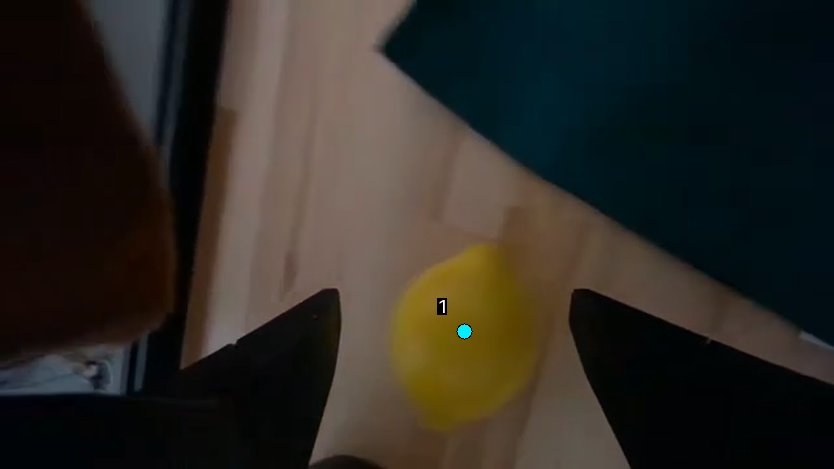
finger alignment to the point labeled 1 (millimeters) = right: 2, then down: 9
